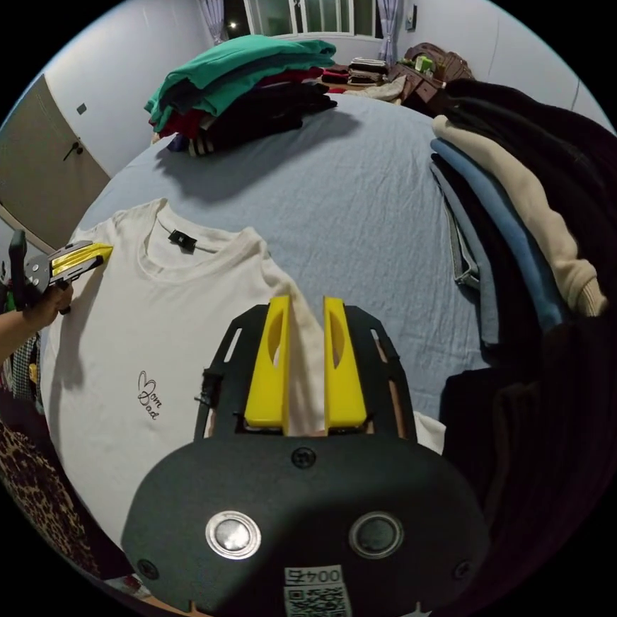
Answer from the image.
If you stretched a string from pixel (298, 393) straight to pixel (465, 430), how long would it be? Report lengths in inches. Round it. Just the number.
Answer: 6
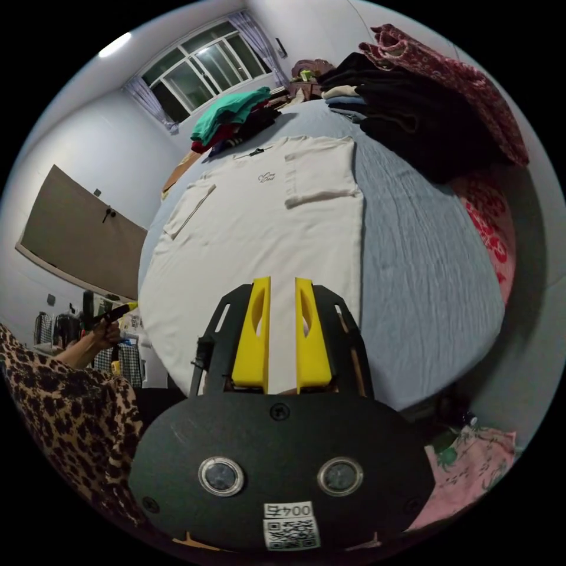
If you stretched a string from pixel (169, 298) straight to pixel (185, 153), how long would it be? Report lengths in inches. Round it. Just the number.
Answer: 135
